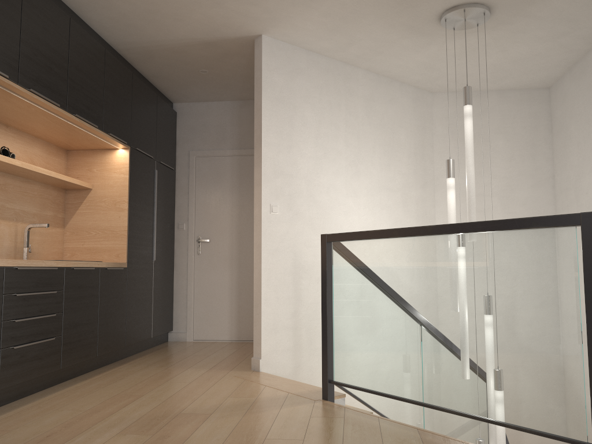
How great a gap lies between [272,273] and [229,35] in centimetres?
198

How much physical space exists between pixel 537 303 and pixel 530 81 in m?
3.86

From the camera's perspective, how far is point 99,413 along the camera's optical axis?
9.23 ft

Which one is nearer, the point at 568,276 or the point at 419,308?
the point at 568,276

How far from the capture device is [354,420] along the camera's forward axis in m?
2.67

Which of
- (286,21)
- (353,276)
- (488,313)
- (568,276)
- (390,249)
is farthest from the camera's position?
(286,21)

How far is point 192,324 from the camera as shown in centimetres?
566

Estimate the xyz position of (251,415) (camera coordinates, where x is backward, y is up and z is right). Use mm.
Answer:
(-2759, -1044, -238)

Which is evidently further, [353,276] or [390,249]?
[353,276]

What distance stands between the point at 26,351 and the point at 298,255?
2071mm

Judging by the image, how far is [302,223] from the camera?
4.31 meters

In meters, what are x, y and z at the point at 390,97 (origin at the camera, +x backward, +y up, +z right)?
(-5.15, 1.25, 0.95)

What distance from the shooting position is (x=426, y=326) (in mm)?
2570

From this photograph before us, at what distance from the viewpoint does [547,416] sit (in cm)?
208

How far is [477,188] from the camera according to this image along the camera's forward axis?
5453 millimetres

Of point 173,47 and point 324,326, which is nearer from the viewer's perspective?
point 324,326

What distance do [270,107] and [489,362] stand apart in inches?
106

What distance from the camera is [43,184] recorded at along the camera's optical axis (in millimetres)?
4319

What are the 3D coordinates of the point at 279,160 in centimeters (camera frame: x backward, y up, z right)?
(-421, 51, -14)

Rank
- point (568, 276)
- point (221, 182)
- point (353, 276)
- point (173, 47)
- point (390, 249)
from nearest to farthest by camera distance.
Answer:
point (568, 276) → point (390, 249) → point (353, 276) → point (173, 47) → point (221, 182)

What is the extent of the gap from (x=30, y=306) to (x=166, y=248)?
2350 millimetres

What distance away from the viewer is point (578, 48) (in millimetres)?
4479

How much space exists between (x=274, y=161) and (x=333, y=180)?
67 centimetres
